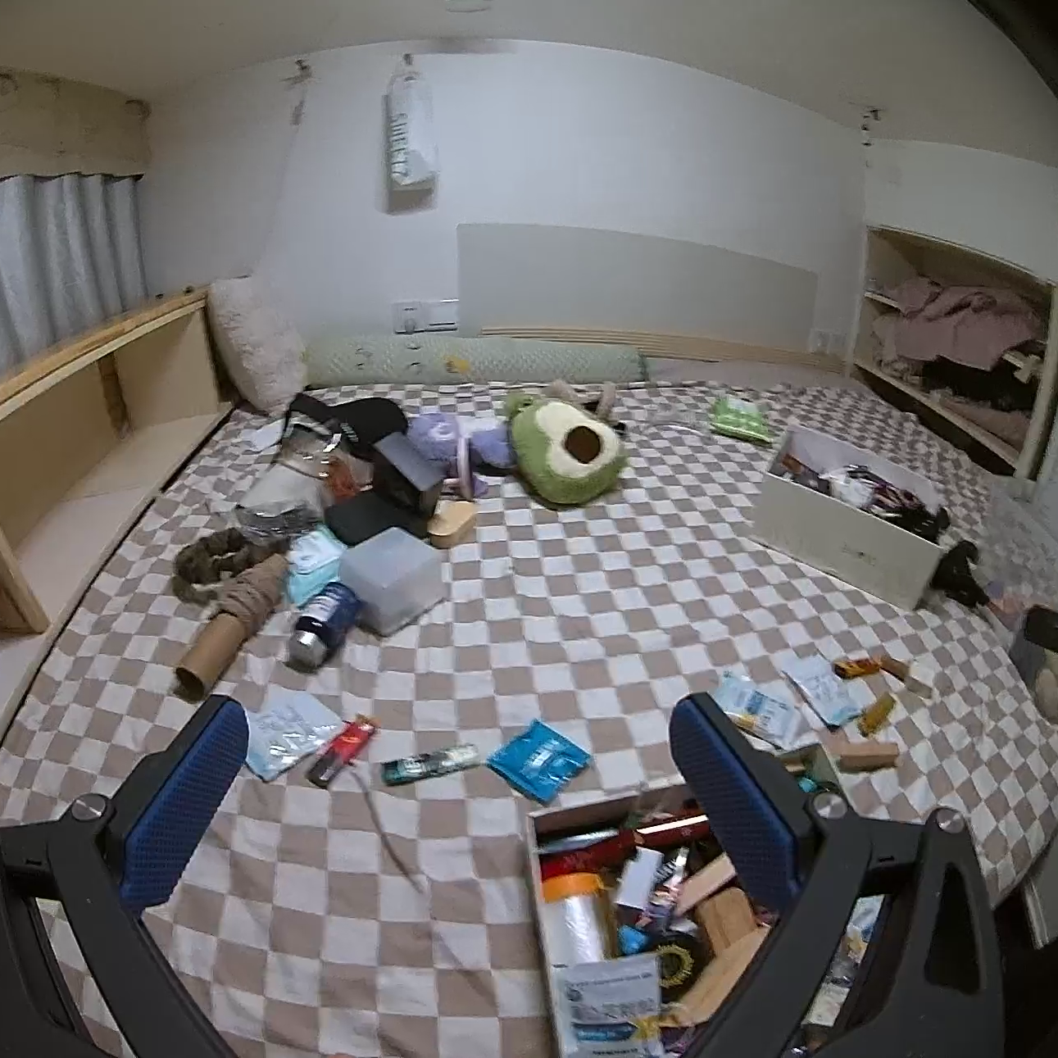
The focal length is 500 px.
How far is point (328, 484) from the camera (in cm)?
70.2
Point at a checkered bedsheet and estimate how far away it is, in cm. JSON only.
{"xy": [584, 619], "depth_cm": 56.0}
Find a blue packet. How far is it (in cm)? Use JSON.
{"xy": [539, 760], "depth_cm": 39.9}
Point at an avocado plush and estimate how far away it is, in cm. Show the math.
Location: (571, 456)
Edge pixels: (510, 425), (614, 482)
Size in the image = √((614 − 510)² + (482 − 425)²) = 119 px
Actual size ≈ 18.6 cm
Distance = focal length × actual size / size in the image = 500 × 18.6 / 119 = 78.2 cm
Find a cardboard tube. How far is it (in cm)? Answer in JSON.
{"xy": [215, 645], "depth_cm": 46.8}
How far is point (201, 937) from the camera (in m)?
0.251
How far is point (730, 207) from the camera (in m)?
1.044
